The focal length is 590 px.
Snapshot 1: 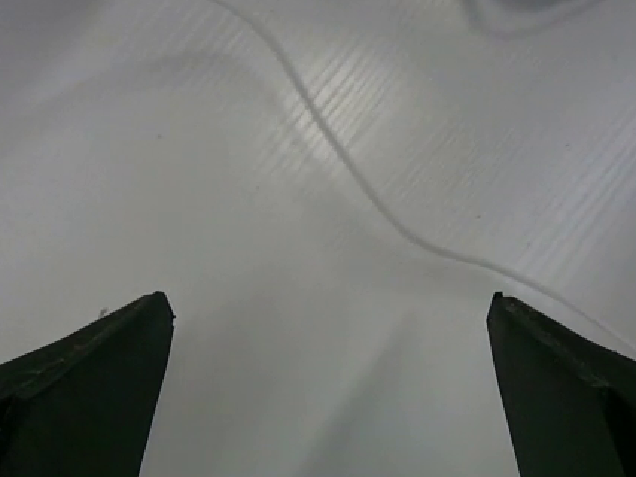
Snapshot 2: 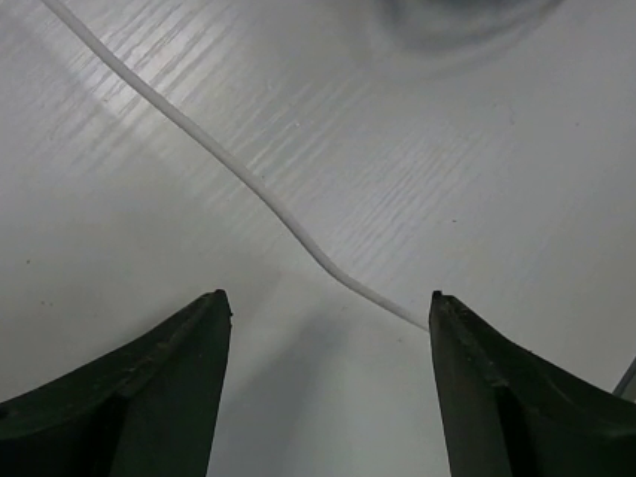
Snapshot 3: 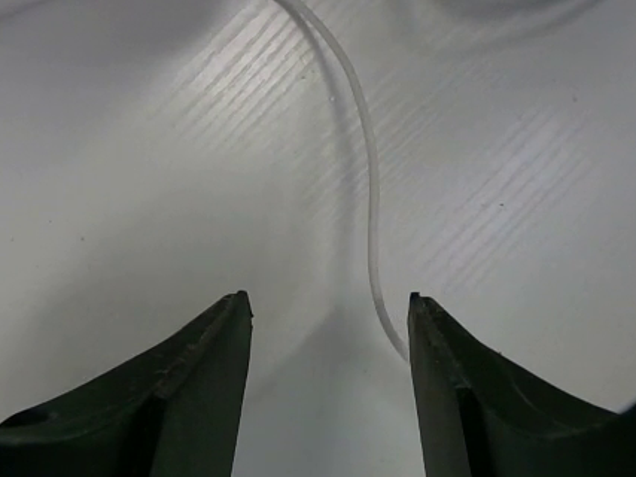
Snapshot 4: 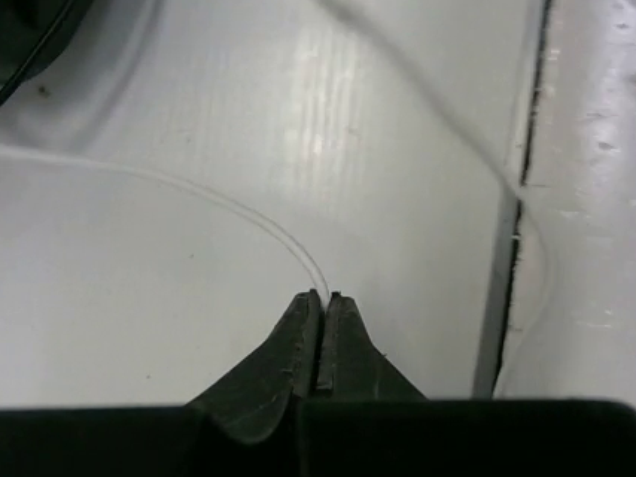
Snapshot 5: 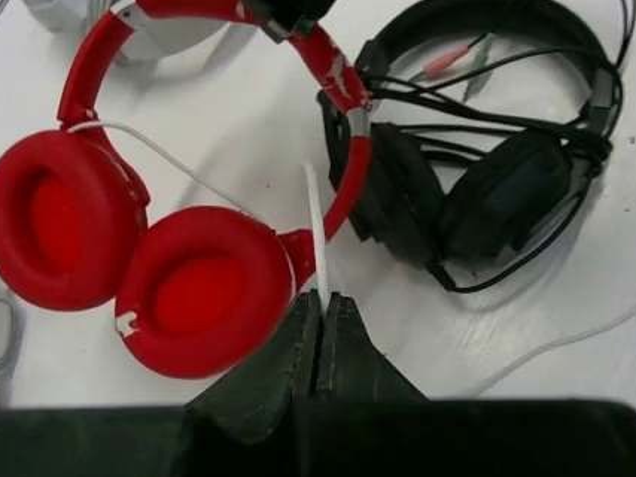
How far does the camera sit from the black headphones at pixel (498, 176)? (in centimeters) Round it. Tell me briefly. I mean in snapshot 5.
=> 30cm from the camera.
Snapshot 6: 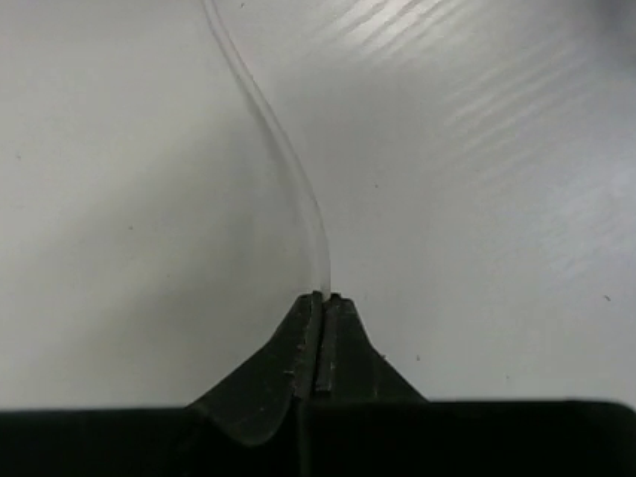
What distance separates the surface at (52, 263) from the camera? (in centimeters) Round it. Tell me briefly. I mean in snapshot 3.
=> 18cm, roughly.
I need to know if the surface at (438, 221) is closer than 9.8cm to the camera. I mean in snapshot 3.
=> No
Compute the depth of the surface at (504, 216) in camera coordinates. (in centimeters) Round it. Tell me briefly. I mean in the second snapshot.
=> I'd estimate 22cm.
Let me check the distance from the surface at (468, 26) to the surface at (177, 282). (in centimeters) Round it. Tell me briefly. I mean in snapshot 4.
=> Close to 15cm.
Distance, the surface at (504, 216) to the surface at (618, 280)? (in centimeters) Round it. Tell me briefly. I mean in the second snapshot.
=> Close to 7cm.
